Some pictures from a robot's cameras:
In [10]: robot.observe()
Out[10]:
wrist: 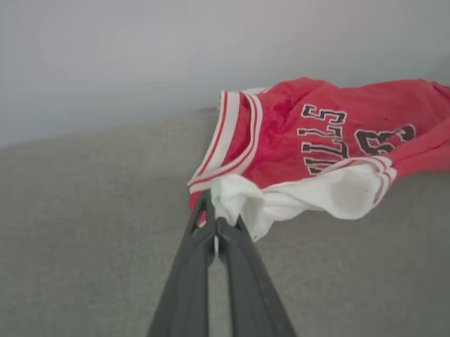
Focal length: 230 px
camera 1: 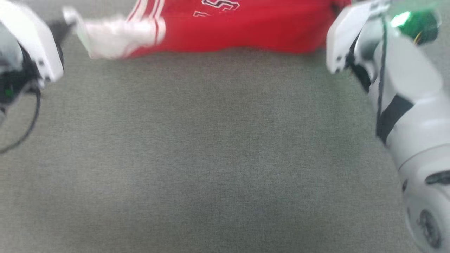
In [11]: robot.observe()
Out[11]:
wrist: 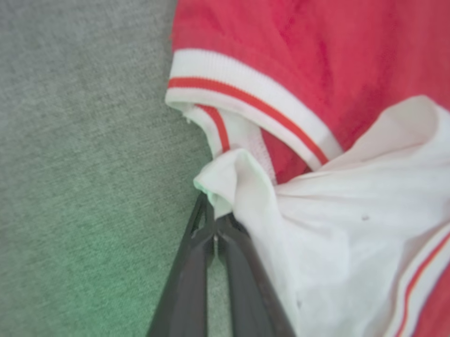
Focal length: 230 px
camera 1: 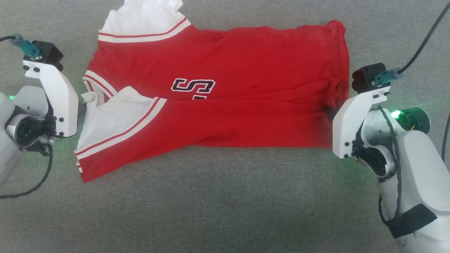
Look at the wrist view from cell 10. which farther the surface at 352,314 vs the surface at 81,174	surface at 81,174
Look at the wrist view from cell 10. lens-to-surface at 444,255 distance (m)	0.230
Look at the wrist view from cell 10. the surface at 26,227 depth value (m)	0.229
